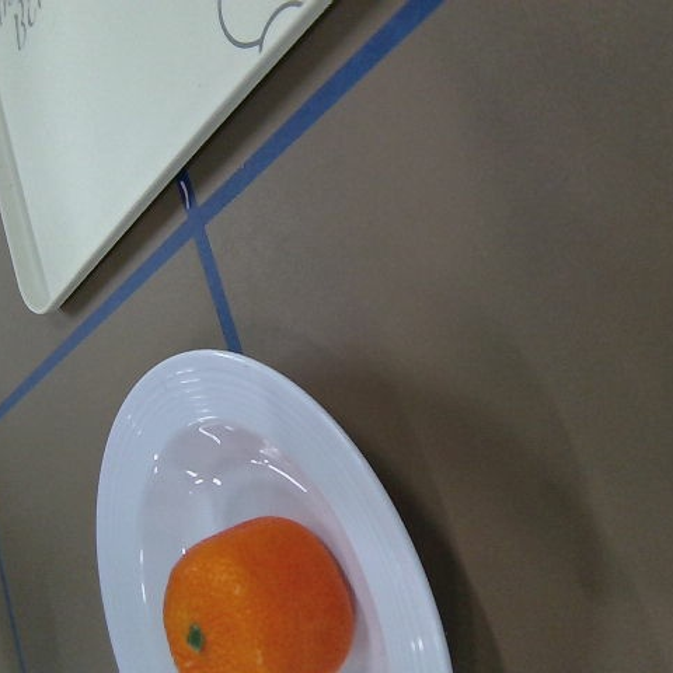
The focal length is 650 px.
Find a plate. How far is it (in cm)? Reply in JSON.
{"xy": [216, 445], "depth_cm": 28.5}
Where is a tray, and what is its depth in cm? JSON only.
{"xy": [97, 94], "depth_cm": 37.3}
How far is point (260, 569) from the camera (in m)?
0.231
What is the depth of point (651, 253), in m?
0.172
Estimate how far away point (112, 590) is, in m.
0.334
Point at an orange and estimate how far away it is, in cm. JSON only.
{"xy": [257, 596], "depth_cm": 22.3}
